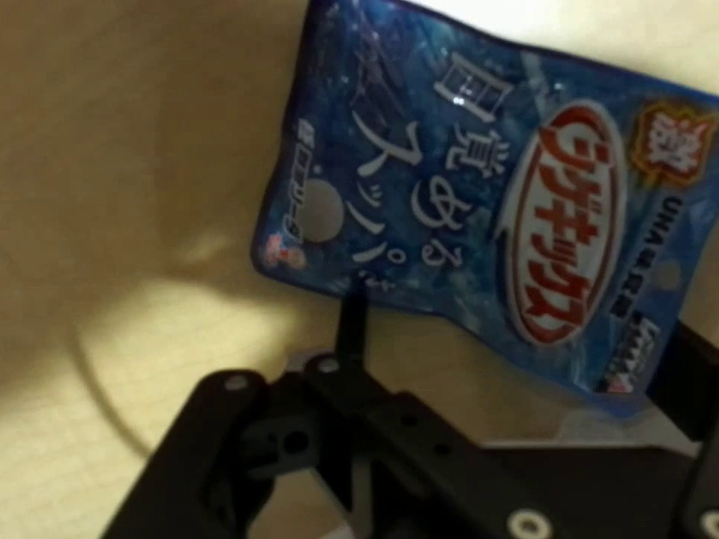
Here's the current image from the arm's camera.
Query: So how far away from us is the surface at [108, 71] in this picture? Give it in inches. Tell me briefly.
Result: About 6.4 inches.
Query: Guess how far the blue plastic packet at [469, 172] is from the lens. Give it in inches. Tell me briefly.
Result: 5.0 inches from the camera.
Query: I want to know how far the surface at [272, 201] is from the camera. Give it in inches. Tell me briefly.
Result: Approximately 5.8 inches.
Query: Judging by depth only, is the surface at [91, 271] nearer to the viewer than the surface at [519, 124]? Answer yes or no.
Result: No
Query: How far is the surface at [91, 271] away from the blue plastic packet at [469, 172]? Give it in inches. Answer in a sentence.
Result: They're about 4.9 inches apart.
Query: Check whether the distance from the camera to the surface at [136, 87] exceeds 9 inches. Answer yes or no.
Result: No
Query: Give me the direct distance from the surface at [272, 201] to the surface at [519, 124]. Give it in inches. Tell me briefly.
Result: 2.6 inches
